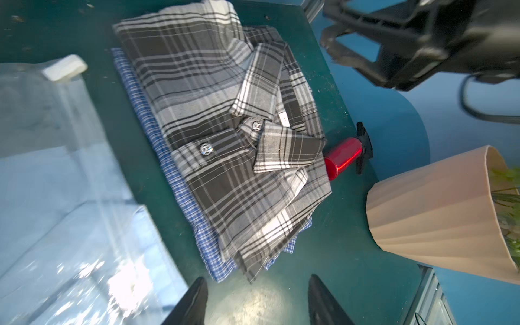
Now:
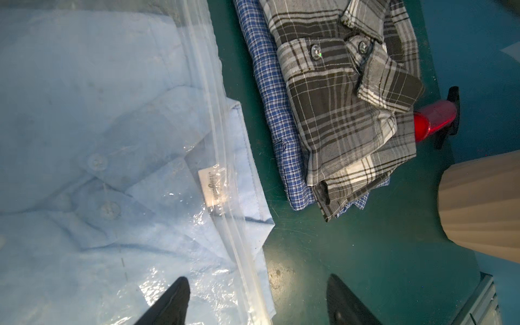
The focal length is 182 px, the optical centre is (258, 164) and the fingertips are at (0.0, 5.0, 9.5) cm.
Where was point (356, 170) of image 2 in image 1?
[272, 228]
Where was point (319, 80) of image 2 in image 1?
[214, 170]
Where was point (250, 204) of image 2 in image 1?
[168, 294]
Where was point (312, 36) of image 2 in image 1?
[200, 136]
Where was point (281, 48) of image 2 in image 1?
[172, 154]
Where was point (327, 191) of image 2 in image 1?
[243, 260]
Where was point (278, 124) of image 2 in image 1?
[189, 209]
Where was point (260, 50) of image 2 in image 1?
[162, 149]
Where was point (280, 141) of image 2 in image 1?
[193, 224]
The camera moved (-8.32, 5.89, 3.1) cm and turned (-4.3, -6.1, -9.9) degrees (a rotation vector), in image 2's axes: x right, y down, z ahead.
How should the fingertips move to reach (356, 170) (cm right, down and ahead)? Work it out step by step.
Match in image 1: (272, 228)
Lens distortion: small
Corrected for the turn = (272, 228) rotated by (4.3, 6.1, 9.9) degrees = (281, 217)
Shift in x = 281 - 356 = -75 px
Pixels from centre = 281 - 258 = 23 px
Depth = (focal length × move right - pixels from centre × move ahead) / shift = (182 × (-8.32) - 23 × 3.1) / (-75) = (-1514.24 - 71.3) / (-75) = -1585.54 / (-75) = 21.1 cm
Right of the camera = (x - centre x) × depth / focal length = (356 - 258) × 21.1 / 182 = 11.4 cm
Down from the camera = (y - centre y) × depth / focal length = (170 - 164) × 21.1 / 182 = 0.7 cm
Offset = (right, down, depth) - fingertips = (11.4, 0.7, 21.1) - (0.0, 5.0, 9.5) = (11.4, -4.3, 11.6) cm
Between the fingers? no
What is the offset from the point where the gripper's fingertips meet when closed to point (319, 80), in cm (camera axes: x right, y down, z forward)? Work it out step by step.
Match in image 1: (214, 170)
Lens distortion: small
Corrected for the turn = (214, 170) rotated by (4.3, 6.1, 9.9) degrees = (235, 151)
Shift in x = 235 - 319 = -84 px
Pixels from centre = 235 - 258 = -23 px
Depth = (focal length × move right - pixels from centre × move ahead) / shift = (182 × (-8.32) - (-23) × 3.1) / (-84) = (-1514.24 - (-71.3)) / (-84) = -1442.94 / (-84) = 17.2 cm
Right of the camera ≈ 5.8 cm
Down from the camera ≈ -7.4 cm
Offset = (right, down, depth) - fingertips = (5.8, -7.4, 17.2) - (0.0, 5.0, 9.5) = (5.8, -12.4, 7.7) cm
Between the fingers? no
